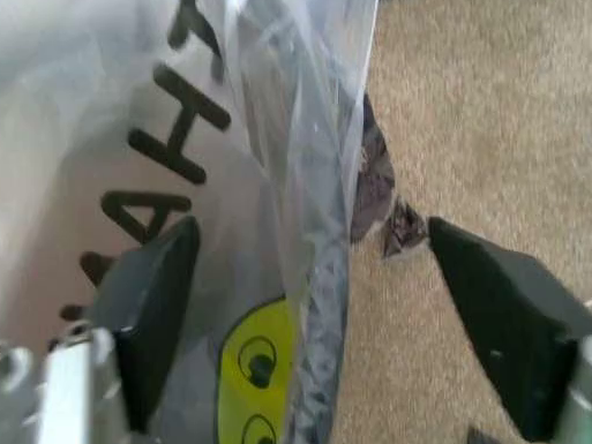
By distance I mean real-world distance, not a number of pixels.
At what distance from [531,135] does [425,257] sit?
0.482 feet

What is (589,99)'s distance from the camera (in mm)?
390

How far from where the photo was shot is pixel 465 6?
1.444ft

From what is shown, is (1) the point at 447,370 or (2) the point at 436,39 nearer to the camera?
(1) the point at 447,370

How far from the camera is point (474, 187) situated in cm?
37.3

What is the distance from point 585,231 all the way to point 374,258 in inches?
7.40

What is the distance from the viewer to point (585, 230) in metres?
0.350

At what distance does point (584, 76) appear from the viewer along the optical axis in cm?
39.9

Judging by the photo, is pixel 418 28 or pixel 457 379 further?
pixel 418 28

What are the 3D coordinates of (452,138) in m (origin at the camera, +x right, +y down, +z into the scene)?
(0.160, -0.063, 0.392)

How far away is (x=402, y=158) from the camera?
392 millimetres

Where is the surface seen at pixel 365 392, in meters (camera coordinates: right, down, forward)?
(0.059, 0.109, 0.320)

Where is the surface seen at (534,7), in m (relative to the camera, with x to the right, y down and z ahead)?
(0.264, -0.178, 0.431)

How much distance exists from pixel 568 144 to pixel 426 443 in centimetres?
25.9

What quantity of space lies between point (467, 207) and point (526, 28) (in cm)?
18.0

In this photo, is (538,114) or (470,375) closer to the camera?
(470,375)

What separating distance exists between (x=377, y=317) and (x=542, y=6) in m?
0.326

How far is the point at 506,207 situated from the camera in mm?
364

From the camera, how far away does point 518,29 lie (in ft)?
1.392

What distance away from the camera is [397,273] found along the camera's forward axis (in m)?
0.353

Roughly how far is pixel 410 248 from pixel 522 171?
12.5 centimetres
